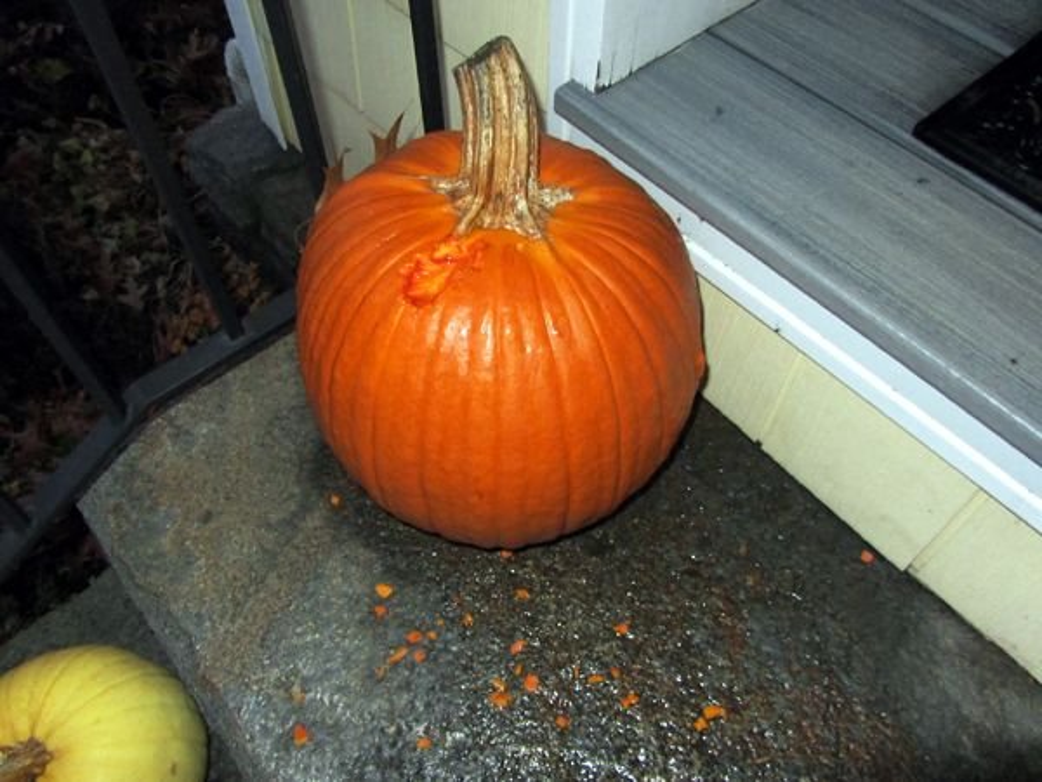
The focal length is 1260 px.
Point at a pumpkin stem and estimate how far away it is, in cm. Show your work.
Pixel: (499, 146)
Endpoints: (492, 40), (506, 228)
Apparent size = √((506 - 492)² + (228 - 40)²) = 189 px
Physical size ≈ 13.8 cm
Depth = focal length · physical size / apparent size = 1260 · 13.8 / 189 = 92.0 cm
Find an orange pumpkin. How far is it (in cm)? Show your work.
Pixel: (499, 324)
Endpoints: (461, 66), (530, 543)
Apparent size = √((530 - 461)² + (543 - 66)²) = 482 px
Physical size ≈ 36.6 cm
Depth = focal length · physical size / apparent size = 1260 · 36.6 / 482 = 95.7 cm
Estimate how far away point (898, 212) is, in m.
1.003
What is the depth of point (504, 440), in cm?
95.2
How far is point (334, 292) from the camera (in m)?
0.975
